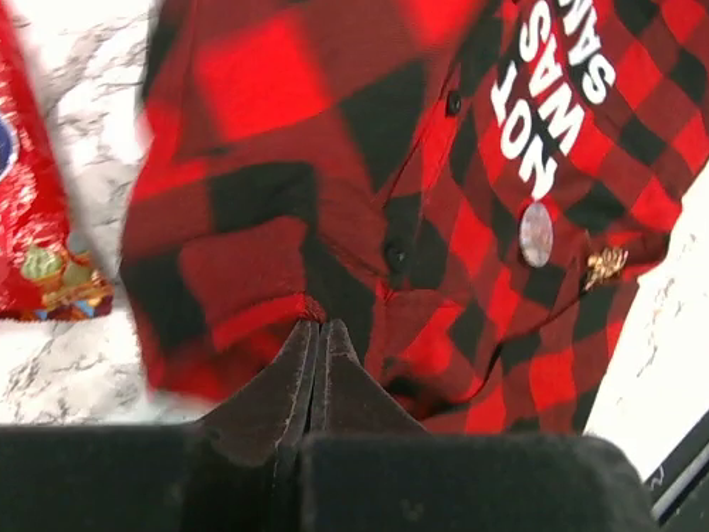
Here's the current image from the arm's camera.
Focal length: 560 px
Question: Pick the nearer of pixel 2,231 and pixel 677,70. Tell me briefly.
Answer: Of pixel 2,231 and pixel 677,70, the shallower in depth is pixel 2,231.

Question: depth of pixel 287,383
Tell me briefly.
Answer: Pixel 287,383 lies at roughly 3.8 in from the camera.

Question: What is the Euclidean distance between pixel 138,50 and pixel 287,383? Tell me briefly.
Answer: As the crow flies, pixel 138,50 to pixel 287,383 is 13.2 in.

